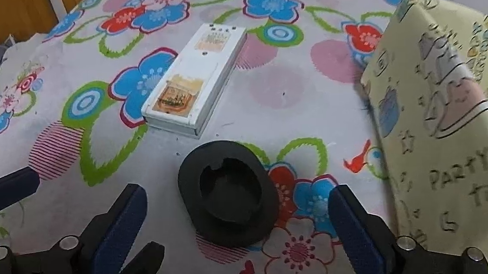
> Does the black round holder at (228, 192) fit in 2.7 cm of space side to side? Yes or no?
no
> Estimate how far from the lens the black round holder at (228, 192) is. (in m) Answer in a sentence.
In this image, the depth of the black round holder at (228, 192) is roughly 0.157 m.
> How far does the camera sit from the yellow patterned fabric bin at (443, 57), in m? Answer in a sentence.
From the viewpoint of this photo, the yellow patterned fabric bin at (443, 57) is 0.098 m away.
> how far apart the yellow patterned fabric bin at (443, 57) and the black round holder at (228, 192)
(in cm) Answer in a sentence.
Taking depth into account, the yellow patterned fabric bin at (443, 57) and the black round holder at (228, 192) are 14.0 cm apart.
